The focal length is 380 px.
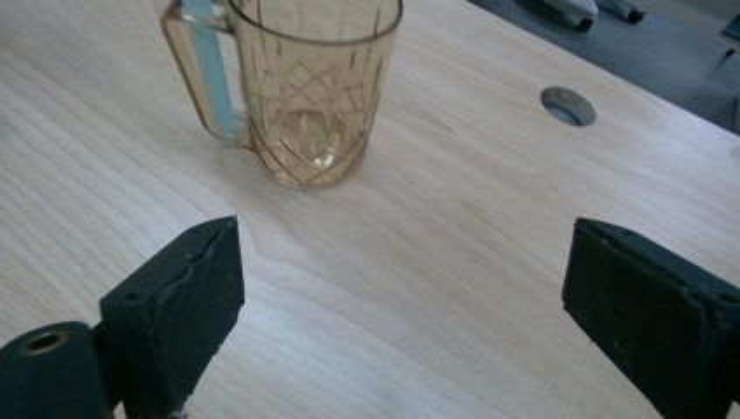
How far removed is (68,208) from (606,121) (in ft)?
1.274

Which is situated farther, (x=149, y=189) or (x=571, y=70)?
(x=571, y=70)

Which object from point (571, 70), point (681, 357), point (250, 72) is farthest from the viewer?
point (571, 70)

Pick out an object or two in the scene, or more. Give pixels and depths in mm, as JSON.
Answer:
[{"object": "amber mug", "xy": [308, 86], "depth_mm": 164}]

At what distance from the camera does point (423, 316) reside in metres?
0.195

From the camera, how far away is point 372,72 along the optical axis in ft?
0.562

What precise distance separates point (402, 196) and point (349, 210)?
0.035 meters

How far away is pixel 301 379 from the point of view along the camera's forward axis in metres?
0.170

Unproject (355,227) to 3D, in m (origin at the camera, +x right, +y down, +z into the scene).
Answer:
(-0.008, 0.011, 0.220)

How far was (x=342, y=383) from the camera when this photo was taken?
0.564 ft

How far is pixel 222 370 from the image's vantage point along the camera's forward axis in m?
0.167

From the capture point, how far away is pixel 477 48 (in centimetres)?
35.3

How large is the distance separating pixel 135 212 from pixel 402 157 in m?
0.162

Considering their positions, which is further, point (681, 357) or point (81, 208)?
point (81, 208)

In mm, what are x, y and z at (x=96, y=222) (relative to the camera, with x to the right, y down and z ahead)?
(-142, 7, 196)

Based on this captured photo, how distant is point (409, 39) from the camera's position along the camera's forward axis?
343 millimetres

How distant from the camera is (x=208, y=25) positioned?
0.172 m
